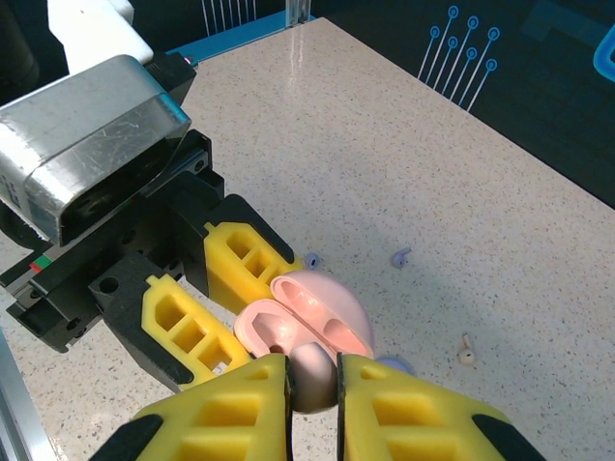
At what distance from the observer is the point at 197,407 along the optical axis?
0.217 feet

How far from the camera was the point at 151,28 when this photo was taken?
2.150 ft

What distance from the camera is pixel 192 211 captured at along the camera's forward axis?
0.492 feet

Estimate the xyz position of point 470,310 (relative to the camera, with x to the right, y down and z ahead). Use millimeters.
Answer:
(187, 92, 432)

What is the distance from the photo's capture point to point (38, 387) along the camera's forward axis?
0.357 metres

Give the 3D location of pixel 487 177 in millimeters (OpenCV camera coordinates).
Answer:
(265, -78, 554)

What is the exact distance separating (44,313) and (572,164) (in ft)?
2.146

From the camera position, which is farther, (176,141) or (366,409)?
(176,141)

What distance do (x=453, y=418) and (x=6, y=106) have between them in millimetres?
106

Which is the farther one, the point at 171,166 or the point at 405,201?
the point at 405,201

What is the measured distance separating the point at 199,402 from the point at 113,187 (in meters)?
0.062

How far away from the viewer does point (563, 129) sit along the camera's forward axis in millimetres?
539

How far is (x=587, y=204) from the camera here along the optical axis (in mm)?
536

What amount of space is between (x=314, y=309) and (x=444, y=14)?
62.0 cm

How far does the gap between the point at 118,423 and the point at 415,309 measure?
1.052ft

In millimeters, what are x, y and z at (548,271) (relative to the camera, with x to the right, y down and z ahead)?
(302, 51, 468)

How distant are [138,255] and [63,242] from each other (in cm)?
3.3

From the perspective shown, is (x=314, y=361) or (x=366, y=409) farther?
(x=314, y=361)

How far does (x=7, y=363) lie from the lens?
36.8 cm

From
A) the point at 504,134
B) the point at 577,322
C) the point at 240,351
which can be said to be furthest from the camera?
the point at 504,134

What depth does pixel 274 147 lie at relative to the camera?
0.561 m

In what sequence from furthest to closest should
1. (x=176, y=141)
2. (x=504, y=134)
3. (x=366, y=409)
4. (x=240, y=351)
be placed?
(x=504, y=134)
(x=240, y=351)
(x=176, y=141)
(x=366, y=409)

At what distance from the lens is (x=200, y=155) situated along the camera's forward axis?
172 mm
